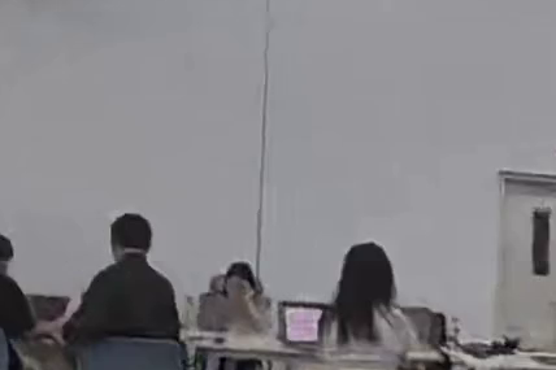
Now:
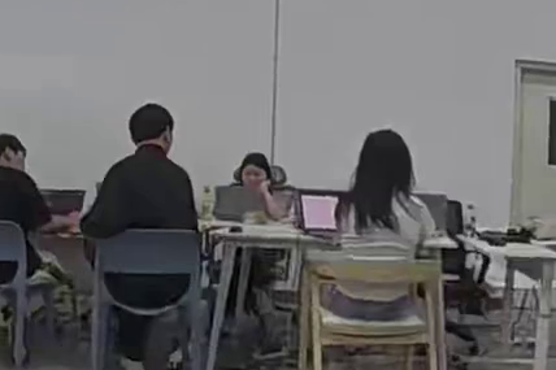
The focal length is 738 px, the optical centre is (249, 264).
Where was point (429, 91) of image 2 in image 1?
[417, 208]
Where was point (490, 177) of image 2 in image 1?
[474, 288]
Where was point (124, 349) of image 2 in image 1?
out of view
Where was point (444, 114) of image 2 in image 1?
[434, 230]
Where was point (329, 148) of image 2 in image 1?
[312, 261]
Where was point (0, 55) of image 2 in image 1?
out of view
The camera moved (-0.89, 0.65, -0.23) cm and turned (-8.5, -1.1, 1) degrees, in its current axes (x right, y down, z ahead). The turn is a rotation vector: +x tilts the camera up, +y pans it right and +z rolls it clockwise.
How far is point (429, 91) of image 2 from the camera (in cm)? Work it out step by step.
Same point in image 1: (417, 208)
Lens distortion: too large to triangulate
Estimated depth ≈ 597.7 cm
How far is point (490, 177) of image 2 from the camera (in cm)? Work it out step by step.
Same point in image 1: (474, 288)
Lens distortion: too large to triangulate
Estimated depth ≈ 604.8 cm
